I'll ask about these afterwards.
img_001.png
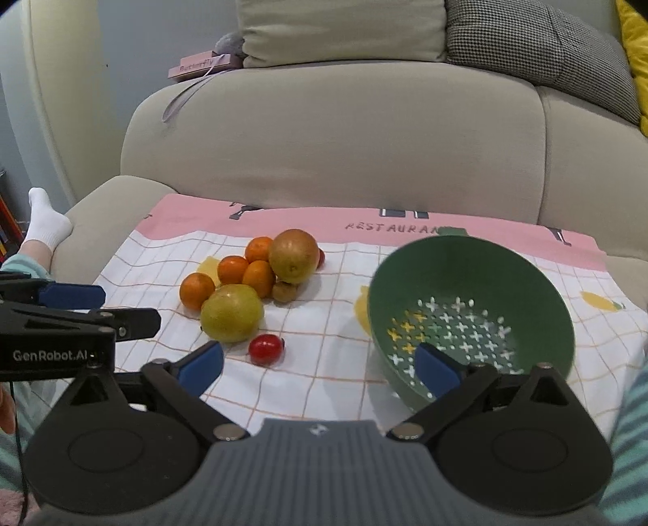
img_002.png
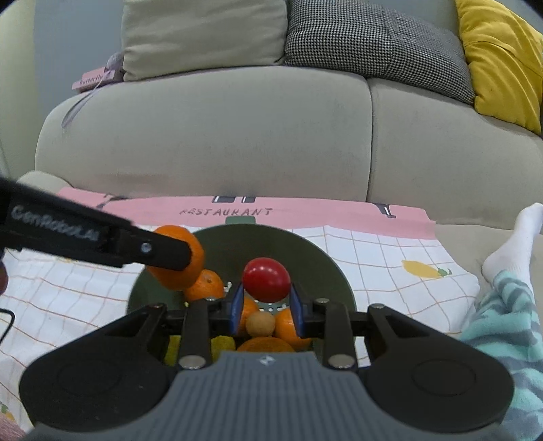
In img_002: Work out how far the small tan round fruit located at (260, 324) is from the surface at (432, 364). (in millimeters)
Roughly 185 millimeters.
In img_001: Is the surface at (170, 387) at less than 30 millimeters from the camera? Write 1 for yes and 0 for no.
0
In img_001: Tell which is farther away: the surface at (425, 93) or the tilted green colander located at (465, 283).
The surface at (425, 93).
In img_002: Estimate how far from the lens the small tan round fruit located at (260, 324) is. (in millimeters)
Roughly 219 millimeters.
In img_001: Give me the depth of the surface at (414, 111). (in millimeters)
Roughly 447 millimeters.
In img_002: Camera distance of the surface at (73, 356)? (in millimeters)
Roughly 48 millimeters.
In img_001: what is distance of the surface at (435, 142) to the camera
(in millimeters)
Roughly 454 millimeters.
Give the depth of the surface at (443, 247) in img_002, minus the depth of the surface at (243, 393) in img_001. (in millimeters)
101 millimeters.
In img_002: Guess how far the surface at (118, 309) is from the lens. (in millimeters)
Roughly 264 millimeters.
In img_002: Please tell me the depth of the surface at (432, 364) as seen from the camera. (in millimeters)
Roughly 49 millimeters.
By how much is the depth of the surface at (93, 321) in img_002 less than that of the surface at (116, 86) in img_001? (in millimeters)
494 millimeters.
